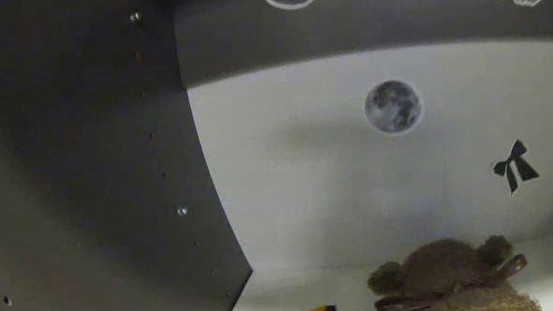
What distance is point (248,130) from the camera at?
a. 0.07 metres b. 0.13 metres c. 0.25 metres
c
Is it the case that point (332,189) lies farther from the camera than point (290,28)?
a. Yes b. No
a
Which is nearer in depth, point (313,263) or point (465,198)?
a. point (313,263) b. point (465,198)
b
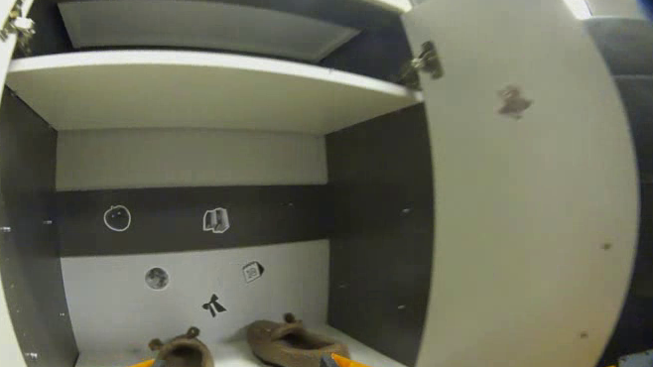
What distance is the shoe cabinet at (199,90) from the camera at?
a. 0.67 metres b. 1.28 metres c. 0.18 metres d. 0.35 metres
d
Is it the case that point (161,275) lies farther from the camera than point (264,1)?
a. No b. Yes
b
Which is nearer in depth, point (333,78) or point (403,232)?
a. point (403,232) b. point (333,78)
b
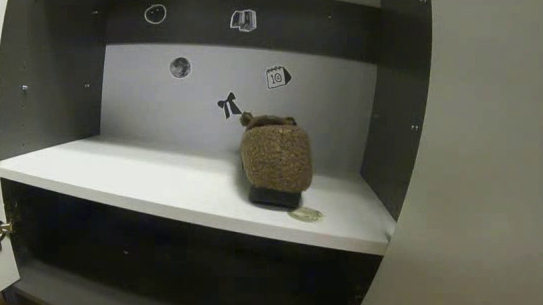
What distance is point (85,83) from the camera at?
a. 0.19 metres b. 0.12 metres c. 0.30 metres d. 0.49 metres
d
